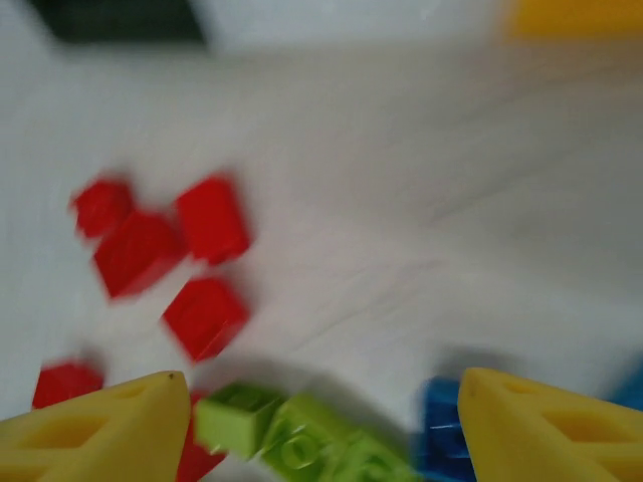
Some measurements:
(1) Would you say the blue brick at column 438, row 422 lies more than 30 centimeters from where the camera is?
A: No
B: Yes
Solution: A
(2) How far is the spot at column 270, row 217 from where the picture was taken?
A: 36 centimeters
B: 114 centimeters
C: 20 centimeters
D: 64 centimeters
Solution: C
(3) For this image, determine the depth of the spot at column 134, row 467.
A: 2 centimeters
B: 3 centimeters
C: 7 centimeters
D: 14 centimeters
Solution: C
(4) What distance separates the spot at column 229, row 386 from the camera?
A: 11 centimeters
B: 3 centimeters
C: 6 centimeters
D: 21 centimeters
Solution: D
